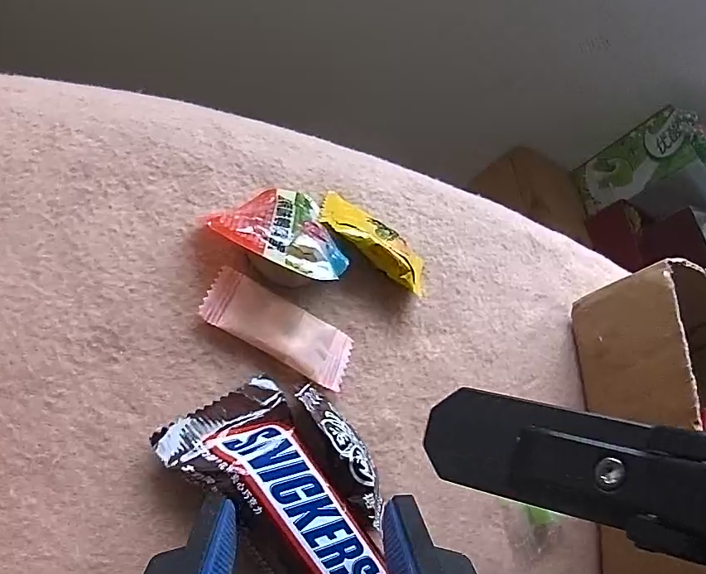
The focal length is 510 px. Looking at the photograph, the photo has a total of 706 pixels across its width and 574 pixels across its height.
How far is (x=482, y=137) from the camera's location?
82.2 cm

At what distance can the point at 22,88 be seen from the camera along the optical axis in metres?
0.15

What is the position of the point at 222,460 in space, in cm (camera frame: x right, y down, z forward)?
(-3.3, 4.3, 11.9)

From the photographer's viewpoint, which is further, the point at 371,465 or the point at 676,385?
the point at 676,385

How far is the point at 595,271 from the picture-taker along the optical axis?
285mm

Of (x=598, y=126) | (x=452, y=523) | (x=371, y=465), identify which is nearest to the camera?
(x=371, y=465)

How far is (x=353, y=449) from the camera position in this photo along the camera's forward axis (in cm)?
13.8

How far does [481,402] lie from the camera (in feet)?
0.31

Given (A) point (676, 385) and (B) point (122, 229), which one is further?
(A) point (676, 385)

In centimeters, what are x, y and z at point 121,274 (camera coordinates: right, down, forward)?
(-6.9, -0.6, 14.1)

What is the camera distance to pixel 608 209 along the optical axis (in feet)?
2.61

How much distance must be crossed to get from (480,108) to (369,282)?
670 mm

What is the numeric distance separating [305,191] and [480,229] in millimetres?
90

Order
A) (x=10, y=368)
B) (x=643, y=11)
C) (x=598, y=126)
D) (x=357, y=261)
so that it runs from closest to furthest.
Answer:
(x=10, y=368) → (x=357, y=261) → (x=643, y=11) → (x=598, y=126)

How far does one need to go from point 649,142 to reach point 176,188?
0.85 meters

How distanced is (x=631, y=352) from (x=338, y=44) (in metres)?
0.57

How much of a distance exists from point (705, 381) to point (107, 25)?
0.73m

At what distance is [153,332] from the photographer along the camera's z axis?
0.457 feet

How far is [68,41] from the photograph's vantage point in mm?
548

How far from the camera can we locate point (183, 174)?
167 mm

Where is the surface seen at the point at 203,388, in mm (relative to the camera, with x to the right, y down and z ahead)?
(-43, 29, 140)

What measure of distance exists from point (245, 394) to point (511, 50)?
68.3 centimetres
